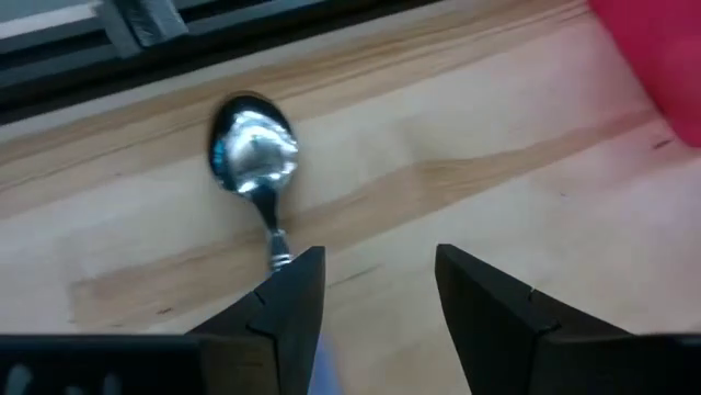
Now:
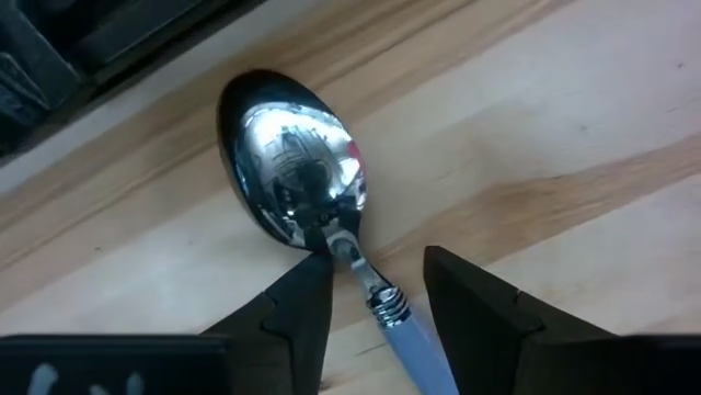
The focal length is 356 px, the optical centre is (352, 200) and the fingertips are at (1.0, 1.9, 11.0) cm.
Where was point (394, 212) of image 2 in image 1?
[335, 174]
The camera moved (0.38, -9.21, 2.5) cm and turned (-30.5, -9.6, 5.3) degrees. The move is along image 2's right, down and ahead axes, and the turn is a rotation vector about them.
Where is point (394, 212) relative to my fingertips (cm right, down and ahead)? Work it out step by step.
Match in image 1: (335, 174)
Lens distortion: small
Corrected for the turn = (335, 174) rotated by (30.5, 9.6, -5.3) degrees = (386, -48)
Parallax in y = -48 - 212 = -260 px
Pixels from centre = -48 - 200 = -248 px
Depth = (focal length * move down - pixels from centre * move ahead) / parallax = (356 * (-9.21) - (-248) * 2.5) / (-260) = (-3278.76 - (-620)) / (-260) = -2658.76 / (-260) = 10.2 cm
Right of the camera = (x - centre x) * depth / focal length = (394 - 352) * 10.2 / 356 = 1.2 cm
Down from the camera = (y - centre y) * depth / focal length = (212 - 200) * 10.2 / 356 = 0.3 cm
Offset = (right, down, depth) - fingertips = (1.2, 0.3, 10.2) - (1.0, 1.9, 11.0) = (0.2, -1.6, -0.8) cm
Between the fingers? maybe
